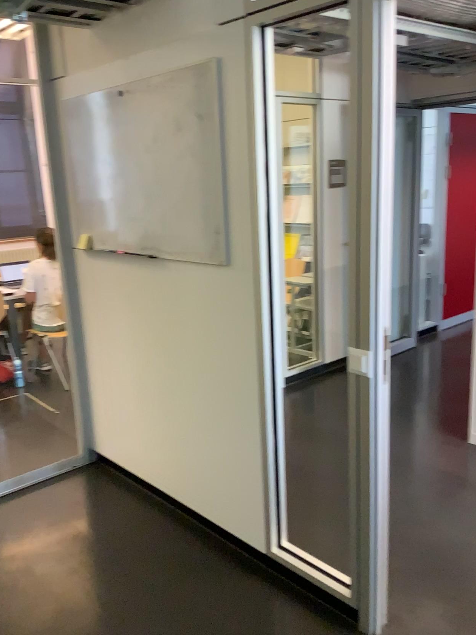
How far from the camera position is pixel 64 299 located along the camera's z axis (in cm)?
339

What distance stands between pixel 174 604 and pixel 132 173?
5.95ft

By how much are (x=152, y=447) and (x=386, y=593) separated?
132 cm

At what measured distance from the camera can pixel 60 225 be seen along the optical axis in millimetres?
3278

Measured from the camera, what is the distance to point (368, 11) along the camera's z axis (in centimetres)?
173

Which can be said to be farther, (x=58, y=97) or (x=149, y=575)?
(x=58, y=97)

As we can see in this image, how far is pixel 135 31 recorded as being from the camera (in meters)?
2.56

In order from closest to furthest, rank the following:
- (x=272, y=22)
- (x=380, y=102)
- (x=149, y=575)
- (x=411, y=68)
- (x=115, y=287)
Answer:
(x=380, y=102)
(x=272, y=22)
(x=149, y=575)
(x=115, y=287)
(x=411, y=68)

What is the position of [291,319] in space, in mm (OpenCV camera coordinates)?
(430, 15, 4823)

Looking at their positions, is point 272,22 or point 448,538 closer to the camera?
point 272,22

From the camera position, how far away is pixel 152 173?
2.60 meters

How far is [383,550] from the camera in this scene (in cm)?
219

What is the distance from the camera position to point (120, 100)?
8.79 ft

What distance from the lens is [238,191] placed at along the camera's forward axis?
2.23m

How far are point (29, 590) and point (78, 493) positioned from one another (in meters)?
0.77

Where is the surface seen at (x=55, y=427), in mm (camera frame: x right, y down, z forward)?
(-1223, 738, 4047)

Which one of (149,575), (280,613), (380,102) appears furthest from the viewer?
(149,575)

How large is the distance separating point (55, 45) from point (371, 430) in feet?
7.99

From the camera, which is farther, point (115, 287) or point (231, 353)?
point (115, 287)

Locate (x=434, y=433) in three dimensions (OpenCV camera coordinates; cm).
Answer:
(121, 72, 375)

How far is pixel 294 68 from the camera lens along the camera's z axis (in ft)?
14.8

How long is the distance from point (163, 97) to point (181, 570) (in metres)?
1.97

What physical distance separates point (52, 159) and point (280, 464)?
1974 millimetres
